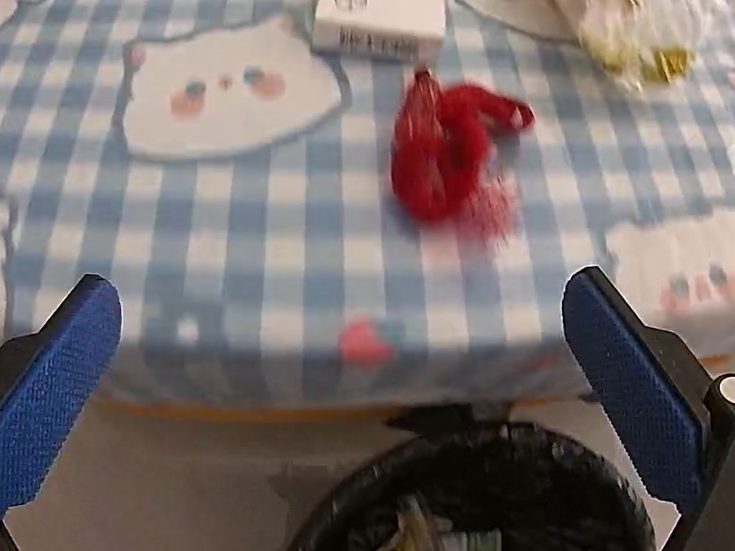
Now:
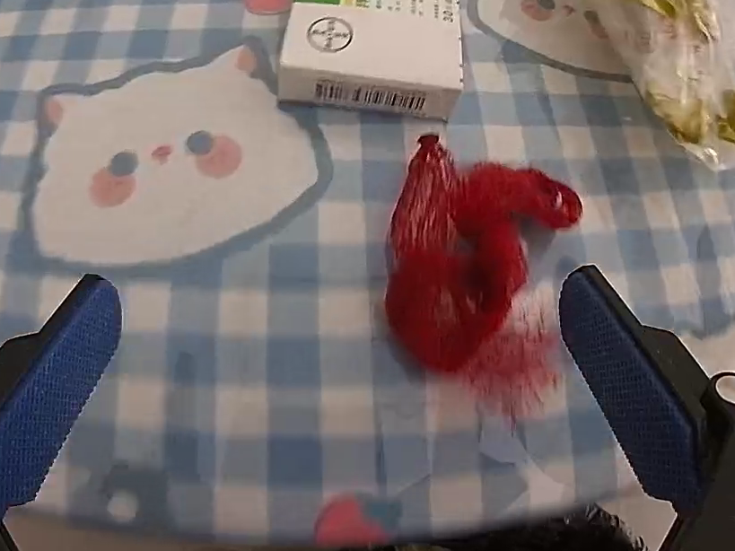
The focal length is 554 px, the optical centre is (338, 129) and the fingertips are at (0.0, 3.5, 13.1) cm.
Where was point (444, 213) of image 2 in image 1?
[433, 119]
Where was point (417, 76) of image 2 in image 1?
[412, 28]
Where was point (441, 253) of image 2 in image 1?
[429, 137]
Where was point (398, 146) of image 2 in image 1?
[399, 79]
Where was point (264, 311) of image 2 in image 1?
[302, 186]
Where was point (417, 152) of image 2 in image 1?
[413, 82]
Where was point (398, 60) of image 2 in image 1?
[399, 18]
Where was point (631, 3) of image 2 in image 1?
out of view
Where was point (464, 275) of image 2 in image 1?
[446, 151]
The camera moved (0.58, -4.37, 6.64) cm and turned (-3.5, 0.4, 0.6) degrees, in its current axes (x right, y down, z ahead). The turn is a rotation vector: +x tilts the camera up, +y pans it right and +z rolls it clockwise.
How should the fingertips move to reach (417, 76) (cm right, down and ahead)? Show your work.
In image 1: (412, 28)
Lens distortion: small
With the camera's turn undone = (412, 28) rotated by (3.5, -0.4, -0.6) degrees = (408, -8)
Shift in y = -8 − 76 = -84 px
Pixels from centre = -8 − 129 = -137 px
Depth = (focal length × move down − pixels from centre × move ahead) ÷ shift = (554 × (-4.37) − (-137) × 6.64) ÷ (-84) = (-2420.98 − (-909.68)) ÷ (-84) = -1511.3 ÷ (-84) = 18.0 cm
Right of the camera = (x − centre x) × depth ÷ focal length = (417 − 338) × 18.0 ÷ 554 = 2.6 cm
Down from the camera = (y − centre y) × depth ÷ focal length = (76 − 129) × 18.0 ÷ 554 = -1.7 cm
Offset = (right, down, depth) − fingertips = (2.6, -1.7, 18.0) − (0.0, 3.5, 13.1) = (2.6, -5.2, 4.9) cm
If I closed now, would that point be between the fingertips? no
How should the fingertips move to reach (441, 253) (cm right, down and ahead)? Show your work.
In image 1: (429, 137)
Lens distortion: small
With the camera's turn undone = (429, 137) rotated by (3.5, -0.4, -0.6) degrees = (425, 102)
Shift in y = 102 − 253 = -151 px
Pixels from centre = 102 − 129 = -27 px
Depth = (focal length × move down − pixels from centre × move ahead) ÷ shift = (554 × (-4.37) − (-27) × 6.64) ÷ (-151) = (-2420.98 − (-179.28)) ÷ (-151) = -2241.7 ÷ (-151) = 14.8 cm
Right of the camera = (x − centre x) × depth ÷ focal length = (441 − 338) × 14.8 ÷ 554 = 2.8 cm
Down from the camera = (y − centre y) × depth ÷ focal length = (253 − 129) × 14.8 ÷ 554 = 3.3 cm
Offset = (right, down, depth) − fingertips = (2.8, 3.3, 14.8) − (0.0, 3.5, 13.1) = (2.8, -0.2, 1.7) cm
If I closed now, would that point be between the fingertips? no
